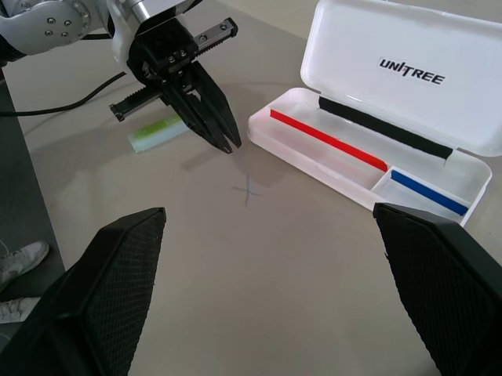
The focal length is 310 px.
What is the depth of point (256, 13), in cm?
51.5
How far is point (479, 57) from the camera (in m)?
0.21
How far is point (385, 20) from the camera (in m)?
0.24
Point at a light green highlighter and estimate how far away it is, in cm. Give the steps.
Pixel: (159, 132)
Edge pixels: (153, 123), (162, 142)
Span in the image = √((162 - 153)² + (142 - 123)²) = 21 px
Real span ≈ 2.4 cm
Distance = focal length × real span / span in the image = 310 × 2.4 / 21 = 35.4 cm
